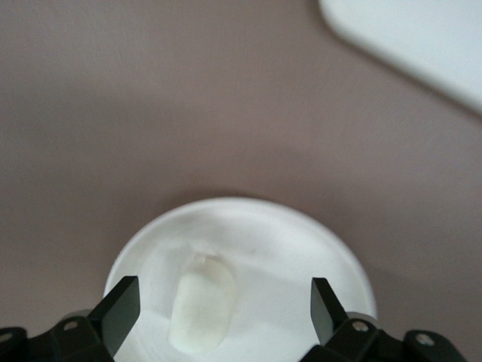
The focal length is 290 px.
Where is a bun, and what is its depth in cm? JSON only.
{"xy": [202, 305], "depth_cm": 21.3}
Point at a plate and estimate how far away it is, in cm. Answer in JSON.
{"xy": [301, 249], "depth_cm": 21.3}
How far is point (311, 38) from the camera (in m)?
0.192
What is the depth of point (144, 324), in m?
0.230
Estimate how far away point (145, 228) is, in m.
0.204
